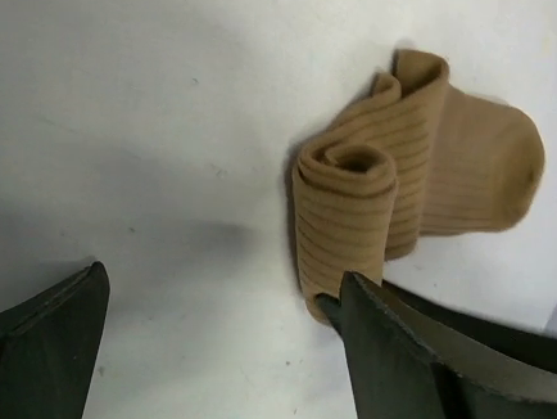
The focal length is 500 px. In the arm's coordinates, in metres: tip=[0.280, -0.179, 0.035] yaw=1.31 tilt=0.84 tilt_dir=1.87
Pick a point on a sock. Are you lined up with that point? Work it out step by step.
Sock: pixel (425, 158)
Where the gripper would land if lowered vertically: (168, 246)
Gap right in the picture ≈ 0.111 m
Gap up in the picture ≈ 0.011 m
Picture right, in the arm's axes = (cos(yaw), sin(yaw)) = (cos(1.31), sin(1.31)) = (0.258, 0.966)
Picture up, in the arm's axes = (-sin(yaw), cos(yaw)) = (-0.966, 0.258)
Move = gap right · picture right + gap up · picture up = 0.111 · (0.258, 0.966) + 0.011 · (-0.966, 0.258) = (0.018, 0.110) m
New position = tip + move = (0.280, -0.179) + (0.018, 0.110) = (0.298, -0.069) m
Length of the move = √(0.018² + 0.110²) = 0.111 m
Lined up (within 0.02 m)? 0.111 ≥ 0.02, so no
